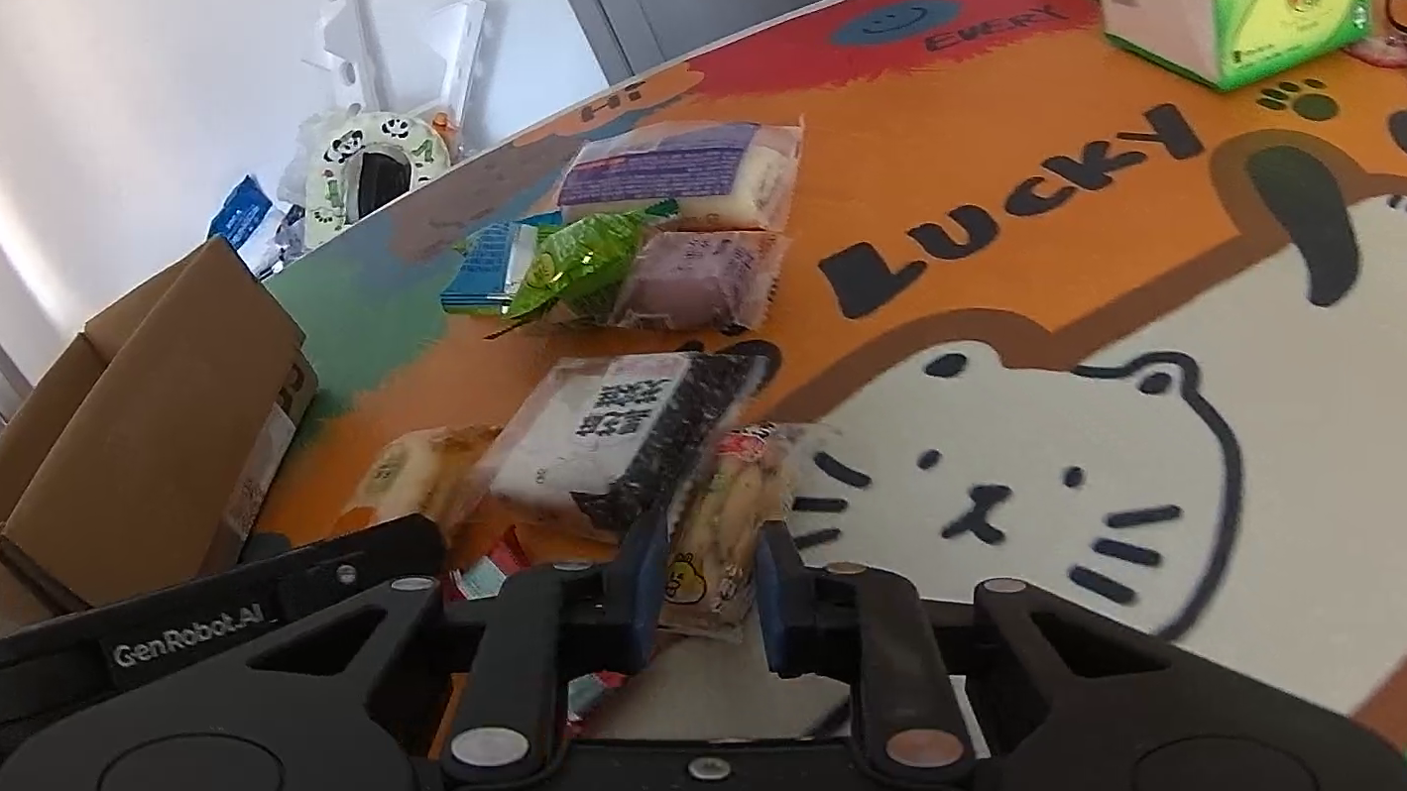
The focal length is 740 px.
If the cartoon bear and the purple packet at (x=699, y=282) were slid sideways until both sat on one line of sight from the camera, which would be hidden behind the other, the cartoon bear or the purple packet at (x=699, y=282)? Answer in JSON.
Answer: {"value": "the purple packet"}
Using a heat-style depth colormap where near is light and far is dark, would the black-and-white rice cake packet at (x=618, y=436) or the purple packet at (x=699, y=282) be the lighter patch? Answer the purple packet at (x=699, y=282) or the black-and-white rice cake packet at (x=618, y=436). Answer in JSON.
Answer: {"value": "the black-and-white rice cake packet"}
